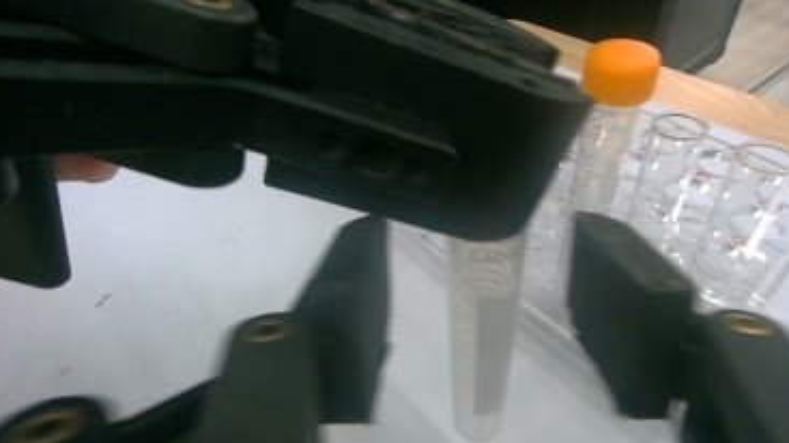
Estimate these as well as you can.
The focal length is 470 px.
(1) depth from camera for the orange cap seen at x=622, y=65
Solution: 12.9 centimeters
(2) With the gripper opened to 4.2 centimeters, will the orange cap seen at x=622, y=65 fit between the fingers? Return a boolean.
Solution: True
